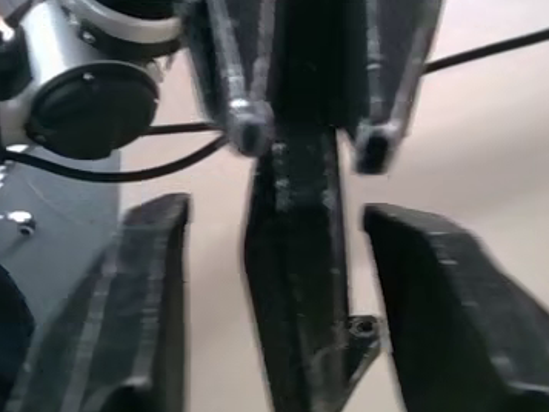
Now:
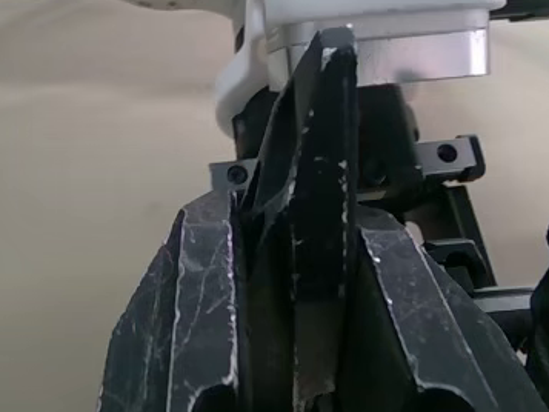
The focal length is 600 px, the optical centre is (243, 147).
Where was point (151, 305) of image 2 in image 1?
on the gripper
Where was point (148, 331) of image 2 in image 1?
on the gripper
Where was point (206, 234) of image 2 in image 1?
on the gripper
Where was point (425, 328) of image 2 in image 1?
on the gripper
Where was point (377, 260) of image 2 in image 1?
on the gripper
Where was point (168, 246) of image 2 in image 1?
on the gripper
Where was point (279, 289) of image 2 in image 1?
on the gripper
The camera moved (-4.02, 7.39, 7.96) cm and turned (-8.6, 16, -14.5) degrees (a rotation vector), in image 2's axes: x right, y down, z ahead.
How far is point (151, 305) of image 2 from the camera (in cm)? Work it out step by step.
In image 1: it moves with the camera, so can't triangulate
Depth by eye ≈ 6.7 cm
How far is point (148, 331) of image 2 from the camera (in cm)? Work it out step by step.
In image 1: it moves with the camera, so can't triangulate
Depth by eye ≈ 6.4 cm
